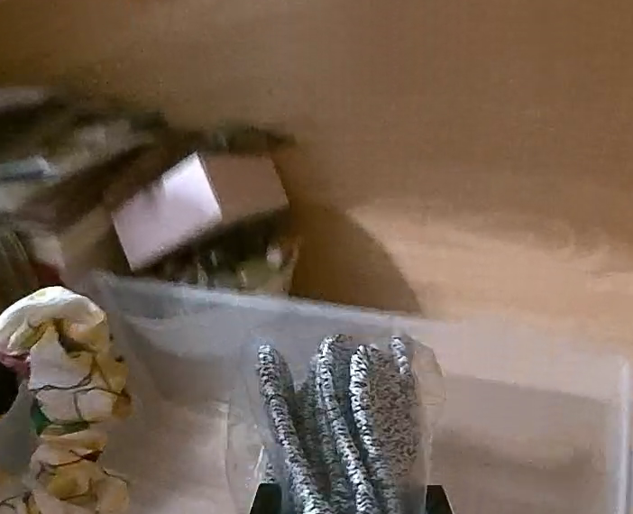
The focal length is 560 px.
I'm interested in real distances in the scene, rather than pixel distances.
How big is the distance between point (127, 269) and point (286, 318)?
13.4 cm

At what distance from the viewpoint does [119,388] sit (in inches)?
6.17

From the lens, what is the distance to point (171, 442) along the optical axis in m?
0.27

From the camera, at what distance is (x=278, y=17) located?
28.0 centimetres

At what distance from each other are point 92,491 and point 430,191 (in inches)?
8.80

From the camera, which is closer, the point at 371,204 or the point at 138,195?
the point at 138,195

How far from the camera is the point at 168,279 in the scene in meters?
0.29

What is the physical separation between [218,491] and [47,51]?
0.32 metres

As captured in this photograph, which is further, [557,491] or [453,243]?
[453,243]

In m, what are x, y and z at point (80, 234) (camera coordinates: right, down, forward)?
(-0.129, -0.016, 0.287)

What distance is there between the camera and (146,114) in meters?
0.34

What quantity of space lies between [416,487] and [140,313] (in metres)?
0.20

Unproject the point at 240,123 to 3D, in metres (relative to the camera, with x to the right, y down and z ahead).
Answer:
(-0.045, -0.080, 0.323)

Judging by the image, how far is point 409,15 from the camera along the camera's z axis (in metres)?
0.25

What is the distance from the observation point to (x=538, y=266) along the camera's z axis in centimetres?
28.9

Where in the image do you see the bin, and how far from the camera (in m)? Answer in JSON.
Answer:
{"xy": [620, 458], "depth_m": 0.140}

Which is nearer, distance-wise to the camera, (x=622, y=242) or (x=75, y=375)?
(x=75, y=375)

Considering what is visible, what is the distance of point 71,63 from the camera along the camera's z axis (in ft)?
1.13
